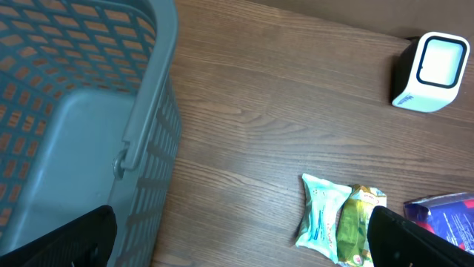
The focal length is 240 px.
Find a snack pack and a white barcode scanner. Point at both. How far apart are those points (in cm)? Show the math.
Snack pack: at (328, 193), depth ≈ 41.5 cm
White barcode scanner: at (430, 67), depth ≈ 42.6 cm
Offset across the image ≈ 29.2 cm
Depth offset = 42.6 - 41.5 = 1.1 cm
Total distance = √(offset across the image² + depth offset²) = √(29.2² + 1.1²) = 29.2 cm
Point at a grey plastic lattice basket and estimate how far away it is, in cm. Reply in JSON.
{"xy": [91, 119], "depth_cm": 45.6}
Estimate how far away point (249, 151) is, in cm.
45.7
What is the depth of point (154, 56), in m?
0.188
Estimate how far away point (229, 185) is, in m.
0.440
